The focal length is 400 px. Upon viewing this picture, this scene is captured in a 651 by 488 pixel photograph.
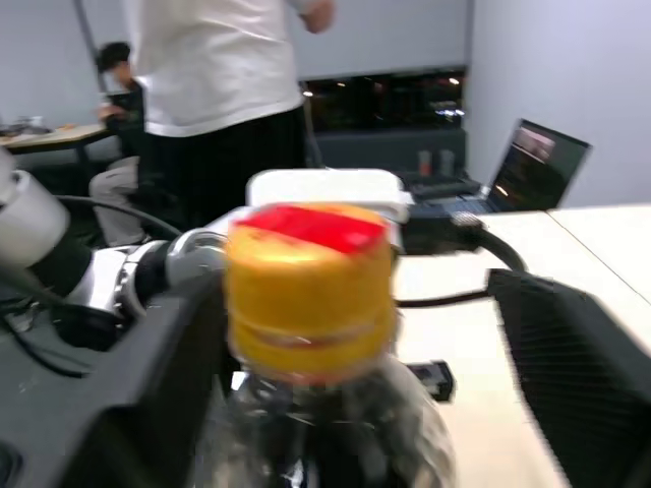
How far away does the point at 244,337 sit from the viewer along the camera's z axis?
0.244 feet

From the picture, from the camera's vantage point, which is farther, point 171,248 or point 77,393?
point 171,248

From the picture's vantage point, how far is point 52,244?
0.879 feet

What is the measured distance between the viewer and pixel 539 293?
0.263ft

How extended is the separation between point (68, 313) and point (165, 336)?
10.64 inches

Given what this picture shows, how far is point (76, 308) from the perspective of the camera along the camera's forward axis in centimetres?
28.3

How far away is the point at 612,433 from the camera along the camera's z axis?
0.062 metres

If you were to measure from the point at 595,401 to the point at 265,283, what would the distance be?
0.057 metres

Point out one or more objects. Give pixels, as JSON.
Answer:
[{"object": "person", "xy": [213, 93]}]

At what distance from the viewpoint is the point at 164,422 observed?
2.38 inches

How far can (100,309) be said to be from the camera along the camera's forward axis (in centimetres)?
28.6

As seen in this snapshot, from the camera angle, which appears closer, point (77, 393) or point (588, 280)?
point (77, 393)

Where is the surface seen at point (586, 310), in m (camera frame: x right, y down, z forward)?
(0.047, 0.012, 0.071)

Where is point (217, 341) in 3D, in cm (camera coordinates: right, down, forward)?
(-2.1, 1.9, 8.0)

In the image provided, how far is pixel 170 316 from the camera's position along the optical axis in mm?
69

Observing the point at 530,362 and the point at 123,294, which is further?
the point at 123,294

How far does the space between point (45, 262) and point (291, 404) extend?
0.259 m

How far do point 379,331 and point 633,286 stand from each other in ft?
1.472
